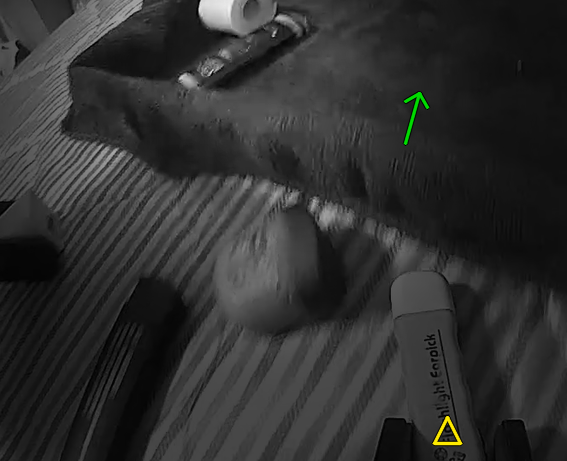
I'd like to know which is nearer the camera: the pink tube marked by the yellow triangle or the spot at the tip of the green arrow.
the pink tube marked by the yellow triangle
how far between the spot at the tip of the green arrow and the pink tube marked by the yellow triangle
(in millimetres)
approx. 131mm
